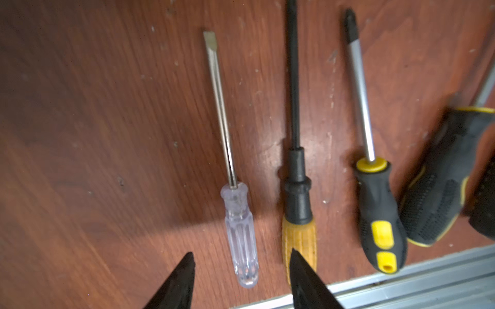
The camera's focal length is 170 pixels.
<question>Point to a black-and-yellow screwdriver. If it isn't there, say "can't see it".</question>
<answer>(378, 214)</answer>
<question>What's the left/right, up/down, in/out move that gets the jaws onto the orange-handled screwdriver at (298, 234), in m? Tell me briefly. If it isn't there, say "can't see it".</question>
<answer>Go 0.032m to the right, 0.000m up and 0.012m forward.</answer>
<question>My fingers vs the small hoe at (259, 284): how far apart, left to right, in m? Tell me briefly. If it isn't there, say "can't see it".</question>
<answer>can't see it</answer>
